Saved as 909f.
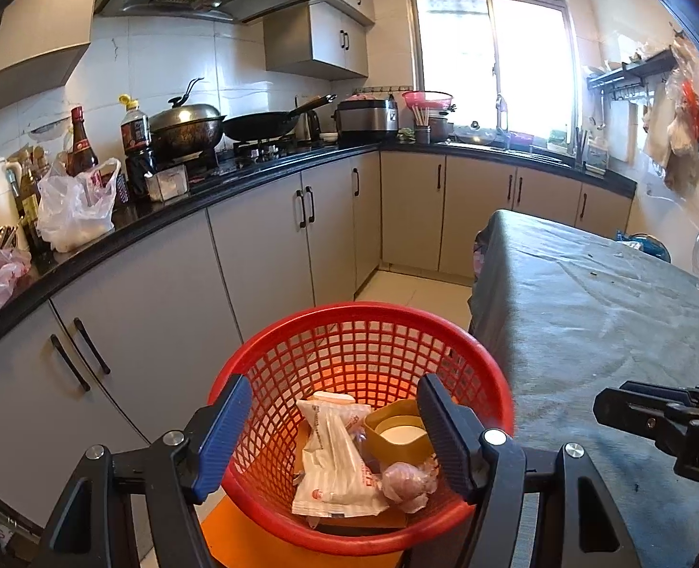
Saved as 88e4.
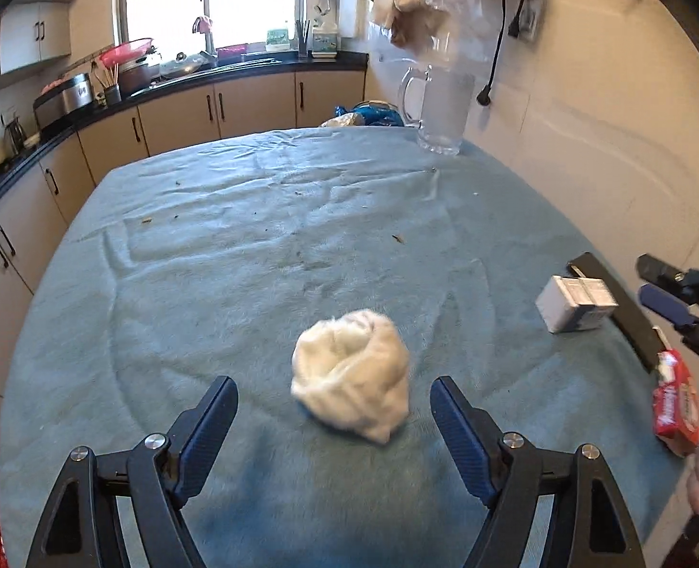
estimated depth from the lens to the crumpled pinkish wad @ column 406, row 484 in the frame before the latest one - 17.1 centimeters
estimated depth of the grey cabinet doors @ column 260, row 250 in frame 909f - 78.5 centimeters
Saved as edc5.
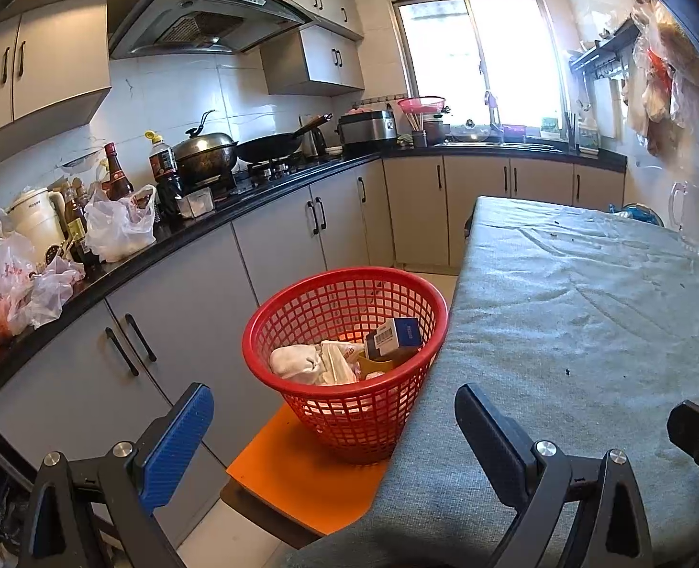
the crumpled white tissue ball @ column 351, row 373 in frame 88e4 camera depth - 11.7 centimeters
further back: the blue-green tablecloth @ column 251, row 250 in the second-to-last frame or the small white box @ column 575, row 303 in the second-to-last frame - The blue-green tablecloth
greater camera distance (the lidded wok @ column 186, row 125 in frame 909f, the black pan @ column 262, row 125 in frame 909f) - The black pan
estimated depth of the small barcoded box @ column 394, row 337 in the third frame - 31.0 centimeters
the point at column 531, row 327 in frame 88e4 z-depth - 20.3 centimeters
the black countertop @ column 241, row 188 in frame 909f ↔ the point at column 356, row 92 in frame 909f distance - 165.6 centimeters
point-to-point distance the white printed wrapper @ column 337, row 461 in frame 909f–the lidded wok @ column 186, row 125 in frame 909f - 87.4 centimeters
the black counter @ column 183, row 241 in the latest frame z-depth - 59.4 centimeters
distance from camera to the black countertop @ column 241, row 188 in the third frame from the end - 66.3 centimeters
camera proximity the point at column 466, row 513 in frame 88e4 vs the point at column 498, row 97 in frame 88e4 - The point at column 466, row 513 in frame 88e4
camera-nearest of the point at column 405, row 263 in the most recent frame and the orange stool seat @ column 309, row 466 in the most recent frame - The orange stool seat @ column 309, row 466 in the most recent frame
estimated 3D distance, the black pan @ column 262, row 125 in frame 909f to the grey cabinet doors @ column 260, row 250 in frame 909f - 52.1 centimeters
